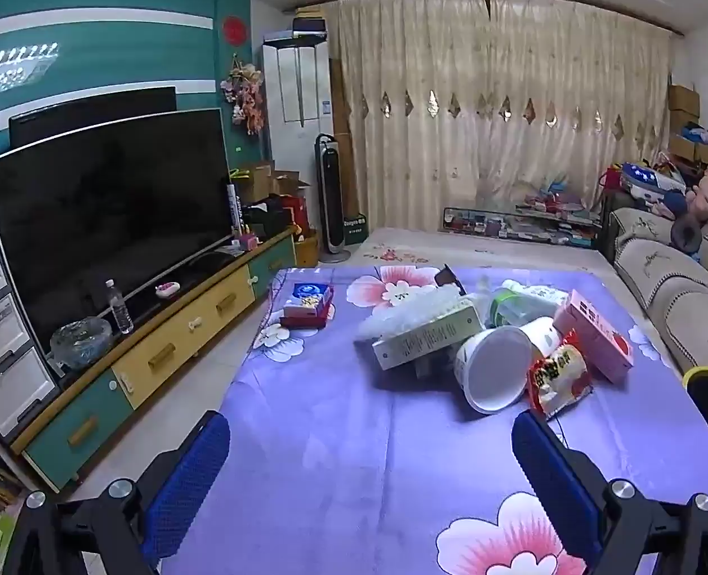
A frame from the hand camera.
more distant of the surface at (615, 262) / the surface at (558, 182)	surface at (558, 182)
closest to lens, the surface at (306, 562) or the surface at (491, 213)	surface at (306, 562)
camera-to-surface at (356, 96) distance (feet)	8.9
lens-to-surface at (118, 111) distance (feet)	4.2
3D dist the surface at (615, 262) to the surface at (491, 213) (feet)	3.6
sensor-to-surface at (289, 163) distance (feet)	8.4
